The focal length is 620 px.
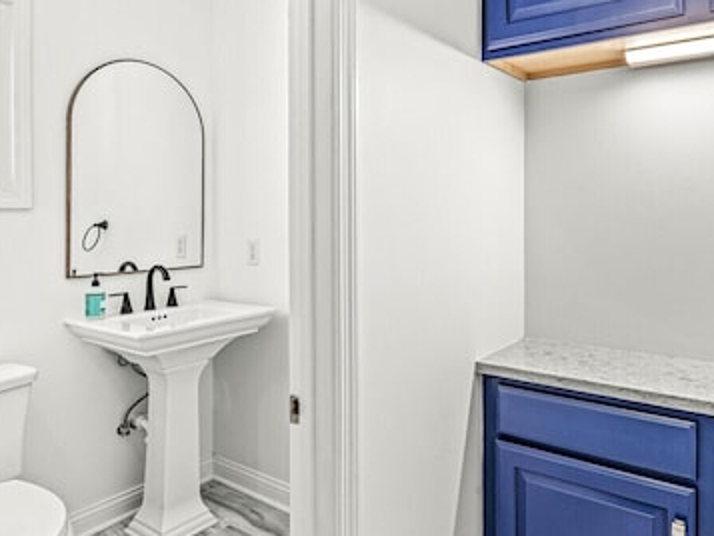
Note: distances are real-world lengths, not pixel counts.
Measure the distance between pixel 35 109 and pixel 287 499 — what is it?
1941 mm

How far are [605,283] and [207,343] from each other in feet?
5.17

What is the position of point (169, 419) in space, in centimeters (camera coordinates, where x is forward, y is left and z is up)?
(264, 76, -61)

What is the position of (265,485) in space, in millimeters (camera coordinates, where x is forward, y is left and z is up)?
(2953, 410, -982)

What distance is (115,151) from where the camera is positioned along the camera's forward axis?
271 cm

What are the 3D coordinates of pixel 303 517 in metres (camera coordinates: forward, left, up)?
(1.38, 0.11, -0.53)

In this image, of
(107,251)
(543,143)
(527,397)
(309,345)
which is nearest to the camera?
(309,345)

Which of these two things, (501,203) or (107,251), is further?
(107,251)

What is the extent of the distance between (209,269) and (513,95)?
1.80 metres

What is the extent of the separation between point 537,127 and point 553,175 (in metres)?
0.17

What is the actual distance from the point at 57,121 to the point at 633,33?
85.1 inches

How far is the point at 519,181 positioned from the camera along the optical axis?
200cm

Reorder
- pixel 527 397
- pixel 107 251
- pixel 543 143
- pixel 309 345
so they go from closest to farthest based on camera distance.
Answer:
pixel 309 345, pixel 527 397, pixel 543 143, pixel 107 251

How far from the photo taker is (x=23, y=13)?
2.36 meters

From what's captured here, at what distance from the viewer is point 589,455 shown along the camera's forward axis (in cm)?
157

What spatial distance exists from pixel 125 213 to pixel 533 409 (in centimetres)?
195

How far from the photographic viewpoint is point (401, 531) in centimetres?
154

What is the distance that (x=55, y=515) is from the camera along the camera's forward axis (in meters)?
1.98

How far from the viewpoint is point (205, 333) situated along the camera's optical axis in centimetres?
255

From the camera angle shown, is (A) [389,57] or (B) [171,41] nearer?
(A) [389,57]

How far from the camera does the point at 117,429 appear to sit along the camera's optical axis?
9.21ft

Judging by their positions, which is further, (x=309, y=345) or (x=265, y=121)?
(x=265, y=121)

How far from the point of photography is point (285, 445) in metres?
2.86
